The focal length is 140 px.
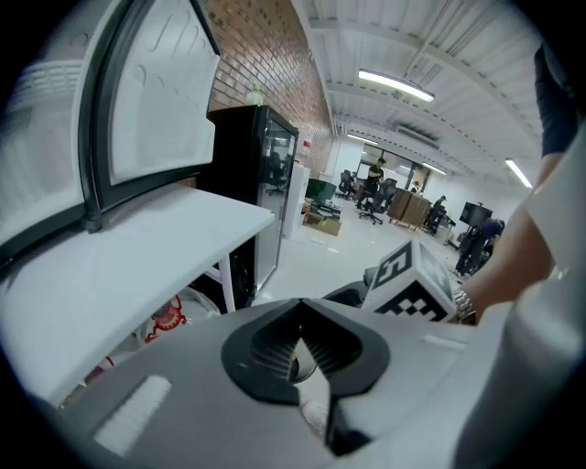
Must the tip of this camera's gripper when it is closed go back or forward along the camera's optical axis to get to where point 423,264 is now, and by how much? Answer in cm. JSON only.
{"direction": "back", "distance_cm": 2.4}

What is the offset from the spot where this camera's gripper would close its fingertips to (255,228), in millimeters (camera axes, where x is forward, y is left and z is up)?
(113, 77, 57)

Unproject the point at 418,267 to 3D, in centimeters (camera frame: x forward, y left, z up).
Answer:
(8.1, -9.0, -2.7)

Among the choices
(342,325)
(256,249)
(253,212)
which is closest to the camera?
(342,325)

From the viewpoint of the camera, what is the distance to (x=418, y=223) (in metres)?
3.264

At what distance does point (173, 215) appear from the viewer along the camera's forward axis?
0.191 meters

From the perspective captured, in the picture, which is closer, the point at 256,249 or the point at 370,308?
the point at 370,308

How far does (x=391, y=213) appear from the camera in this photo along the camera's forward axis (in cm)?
337.3

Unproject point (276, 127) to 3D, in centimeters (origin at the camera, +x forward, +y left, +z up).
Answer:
(49.1, 8.5, 42.9)

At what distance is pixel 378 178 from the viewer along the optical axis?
9.732 feet

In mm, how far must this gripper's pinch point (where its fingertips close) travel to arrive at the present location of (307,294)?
1001

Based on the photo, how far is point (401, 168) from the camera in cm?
419.4

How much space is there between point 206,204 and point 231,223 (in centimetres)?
10.1

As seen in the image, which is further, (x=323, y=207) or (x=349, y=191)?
(x=349, y=191)

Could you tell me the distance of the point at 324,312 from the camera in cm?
7.9

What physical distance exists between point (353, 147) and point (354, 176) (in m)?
1.093

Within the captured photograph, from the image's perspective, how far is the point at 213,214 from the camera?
227 mm

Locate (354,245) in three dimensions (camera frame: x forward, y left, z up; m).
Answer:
(1.909, -0.834, -0.219)

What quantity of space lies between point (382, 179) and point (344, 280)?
2.980 m

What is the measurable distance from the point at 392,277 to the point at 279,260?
122.2 cm

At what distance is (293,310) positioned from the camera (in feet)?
0.302

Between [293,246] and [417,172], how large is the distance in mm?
5724

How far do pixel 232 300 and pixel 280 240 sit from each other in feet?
2.045

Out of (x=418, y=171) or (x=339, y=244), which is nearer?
(x=339, y=244)

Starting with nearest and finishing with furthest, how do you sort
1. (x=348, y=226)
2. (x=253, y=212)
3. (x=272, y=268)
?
(x=253, y=212) → (x=272, y=268) → (x=348, y=226)

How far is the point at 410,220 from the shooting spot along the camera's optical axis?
3292mm

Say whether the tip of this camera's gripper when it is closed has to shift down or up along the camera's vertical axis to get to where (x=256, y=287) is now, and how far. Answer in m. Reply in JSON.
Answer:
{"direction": "down", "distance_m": 0.296}
